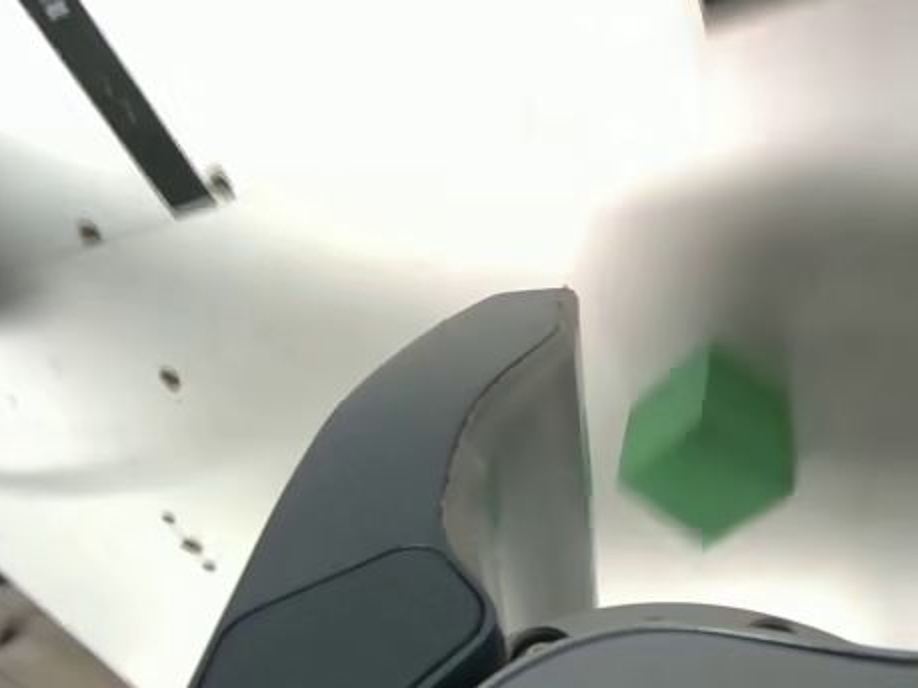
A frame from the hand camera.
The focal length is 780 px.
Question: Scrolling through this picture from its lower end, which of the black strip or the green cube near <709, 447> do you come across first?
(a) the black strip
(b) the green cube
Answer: b

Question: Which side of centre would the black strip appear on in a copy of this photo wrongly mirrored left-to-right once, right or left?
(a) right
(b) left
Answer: a

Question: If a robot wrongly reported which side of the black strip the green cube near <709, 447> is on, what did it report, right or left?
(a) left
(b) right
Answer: a

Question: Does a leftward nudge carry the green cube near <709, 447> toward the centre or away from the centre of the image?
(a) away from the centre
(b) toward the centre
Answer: b

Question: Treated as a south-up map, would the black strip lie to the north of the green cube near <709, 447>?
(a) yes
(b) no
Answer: b

